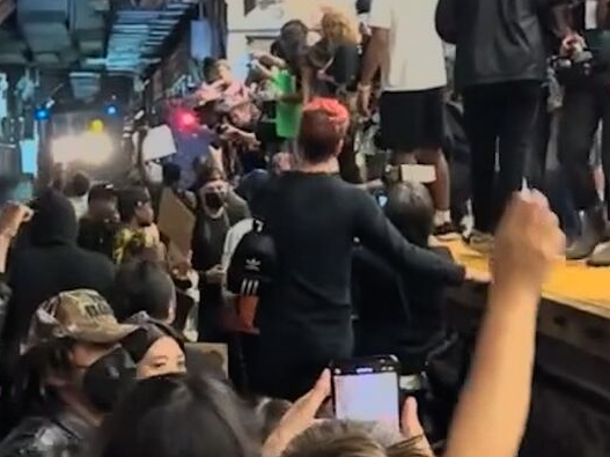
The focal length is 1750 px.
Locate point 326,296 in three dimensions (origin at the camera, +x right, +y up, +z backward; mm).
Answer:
(69, -213, -5469)

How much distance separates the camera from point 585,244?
24.6ft

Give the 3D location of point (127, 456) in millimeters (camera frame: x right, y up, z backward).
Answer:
(-214, -275, -2123)

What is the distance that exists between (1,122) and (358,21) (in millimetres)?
20683

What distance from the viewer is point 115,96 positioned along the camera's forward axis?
52109 millimetres

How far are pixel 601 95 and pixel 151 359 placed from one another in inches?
168

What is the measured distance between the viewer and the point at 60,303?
3.84 metres

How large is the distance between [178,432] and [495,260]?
18.7 inches

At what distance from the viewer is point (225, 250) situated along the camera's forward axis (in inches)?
290

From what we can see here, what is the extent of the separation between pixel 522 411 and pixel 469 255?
602 cm

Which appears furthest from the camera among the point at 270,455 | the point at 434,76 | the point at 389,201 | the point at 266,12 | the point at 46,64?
the point at 46,64

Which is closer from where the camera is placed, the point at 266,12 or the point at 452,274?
the point at 452,274

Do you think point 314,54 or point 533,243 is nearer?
point 533,243

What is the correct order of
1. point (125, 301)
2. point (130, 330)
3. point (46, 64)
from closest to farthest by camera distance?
point (130, 330), point (125, 301), point (46, 64)

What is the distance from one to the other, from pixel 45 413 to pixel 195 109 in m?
9.12

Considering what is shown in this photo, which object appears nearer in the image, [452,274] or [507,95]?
[452,274]

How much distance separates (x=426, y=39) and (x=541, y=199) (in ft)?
19.7

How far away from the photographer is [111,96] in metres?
52.2

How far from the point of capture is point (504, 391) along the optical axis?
7.11 ft

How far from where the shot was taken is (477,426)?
2.13 m

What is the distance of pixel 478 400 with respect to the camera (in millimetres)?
2163

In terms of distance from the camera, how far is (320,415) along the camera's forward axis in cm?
300

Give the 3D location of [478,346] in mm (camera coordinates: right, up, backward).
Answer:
(220, -149, -2219)
